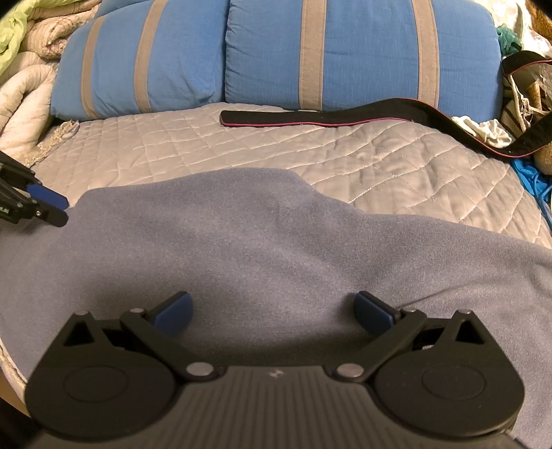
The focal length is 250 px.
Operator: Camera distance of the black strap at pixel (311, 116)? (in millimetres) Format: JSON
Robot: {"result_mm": 394}
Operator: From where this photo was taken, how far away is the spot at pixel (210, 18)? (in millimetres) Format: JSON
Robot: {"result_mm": 408}
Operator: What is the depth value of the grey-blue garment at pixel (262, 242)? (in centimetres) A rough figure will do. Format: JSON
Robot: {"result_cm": 17}
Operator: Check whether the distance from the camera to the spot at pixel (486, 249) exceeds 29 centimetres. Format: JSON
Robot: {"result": false}
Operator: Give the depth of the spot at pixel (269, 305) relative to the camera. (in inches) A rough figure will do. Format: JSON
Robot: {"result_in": 5}
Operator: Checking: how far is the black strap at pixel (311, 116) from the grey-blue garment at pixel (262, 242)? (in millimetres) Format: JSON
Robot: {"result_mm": 309}
